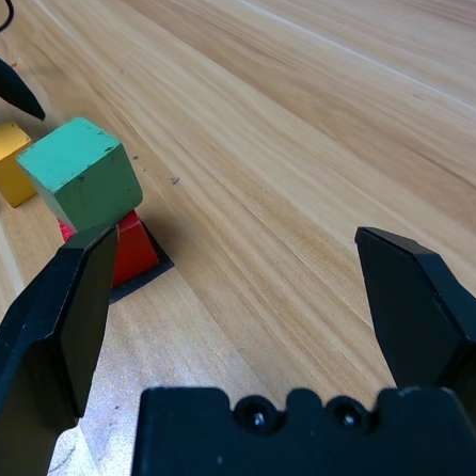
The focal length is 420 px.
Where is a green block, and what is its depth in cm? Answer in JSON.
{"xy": [78, 169], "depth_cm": 18.8}
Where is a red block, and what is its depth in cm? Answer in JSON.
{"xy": [136, 256], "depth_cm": 23.2}
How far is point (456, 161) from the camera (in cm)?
25.1
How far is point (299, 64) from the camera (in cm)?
35.0
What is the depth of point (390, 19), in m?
0.365
